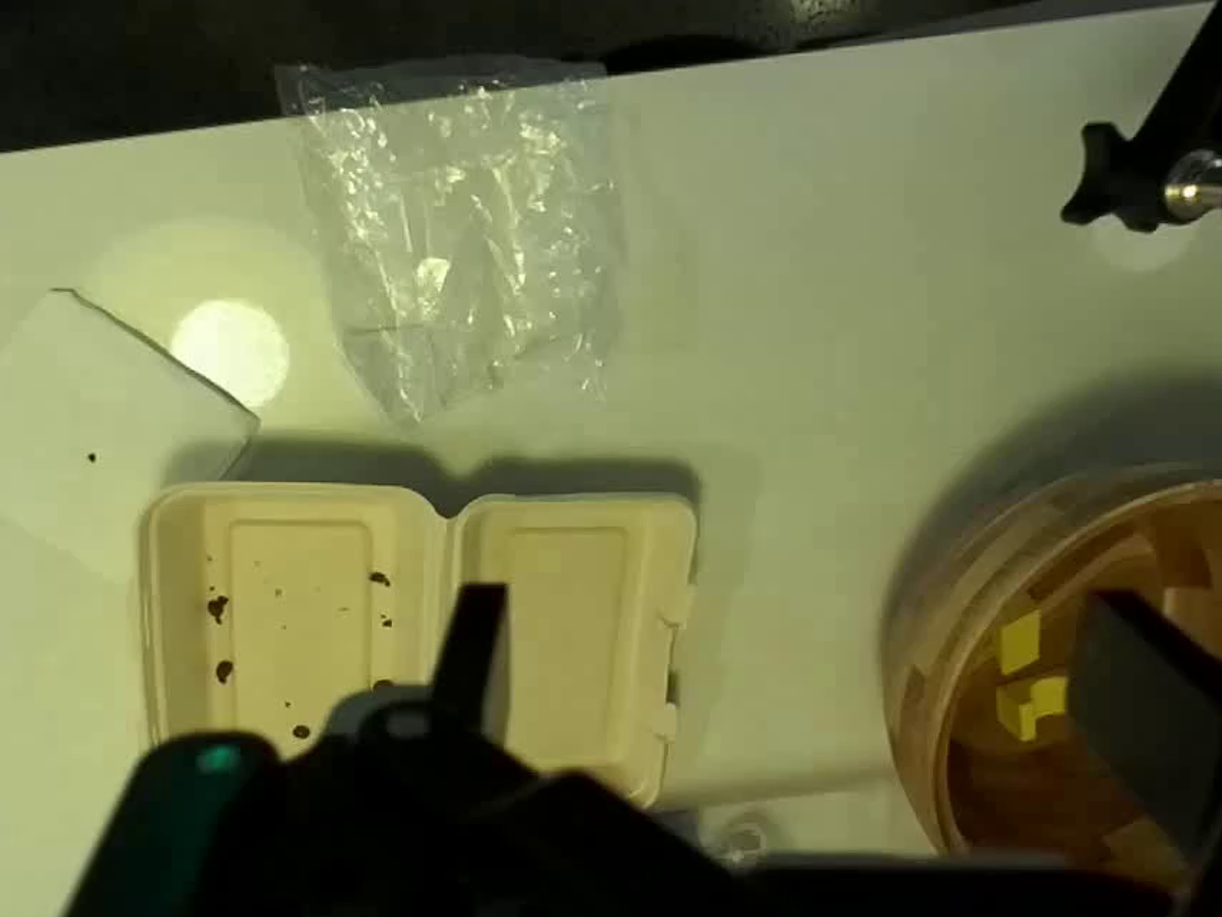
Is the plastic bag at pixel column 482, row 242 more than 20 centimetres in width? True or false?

false

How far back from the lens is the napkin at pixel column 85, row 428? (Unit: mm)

Maybe 559 millimetres.

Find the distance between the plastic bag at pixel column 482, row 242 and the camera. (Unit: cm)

Around 56.5 centimetres.

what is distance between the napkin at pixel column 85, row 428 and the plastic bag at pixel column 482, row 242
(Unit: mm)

It's about 234 millimetres.

